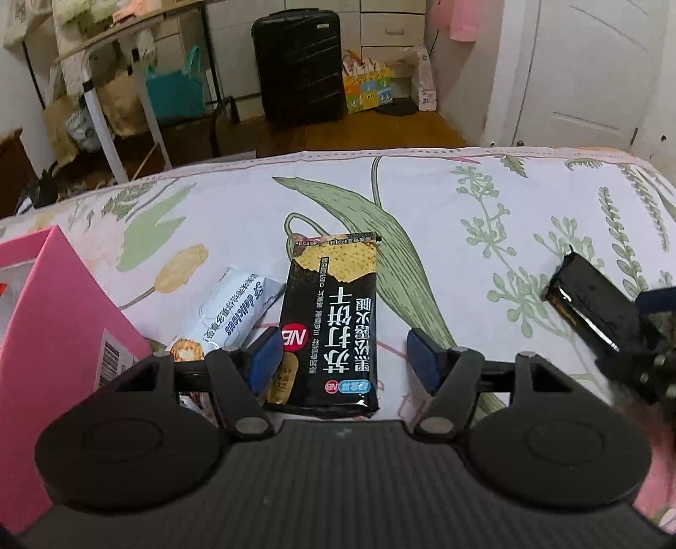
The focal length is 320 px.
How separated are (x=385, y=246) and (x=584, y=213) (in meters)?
0.202

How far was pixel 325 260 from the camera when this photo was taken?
0.196 metres

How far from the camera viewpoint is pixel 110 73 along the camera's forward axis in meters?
0.899

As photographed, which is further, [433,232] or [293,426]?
[433,232]

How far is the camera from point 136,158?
45.08 inches

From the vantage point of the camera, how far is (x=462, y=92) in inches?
45.10

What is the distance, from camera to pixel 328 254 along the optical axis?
0.199m

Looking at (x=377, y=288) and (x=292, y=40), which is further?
(x=292, y=40)

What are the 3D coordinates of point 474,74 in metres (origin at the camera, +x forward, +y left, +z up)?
(1.015, -0.526, 0.739)

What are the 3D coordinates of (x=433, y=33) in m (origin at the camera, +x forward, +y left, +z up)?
(1.189, -0.441, 1.092)

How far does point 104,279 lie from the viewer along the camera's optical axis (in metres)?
0.211

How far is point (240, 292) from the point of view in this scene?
174 mm

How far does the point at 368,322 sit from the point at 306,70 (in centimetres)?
128.0

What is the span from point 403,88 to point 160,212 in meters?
1.549

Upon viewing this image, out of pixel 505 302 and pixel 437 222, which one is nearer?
pixel 505 302

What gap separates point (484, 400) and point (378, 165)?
227 millimetres

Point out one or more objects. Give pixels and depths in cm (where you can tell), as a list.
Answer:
- pink box (51, 304)
- sheet (486, 203): 24.6 cm

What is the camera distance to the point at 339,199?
0.257 meters
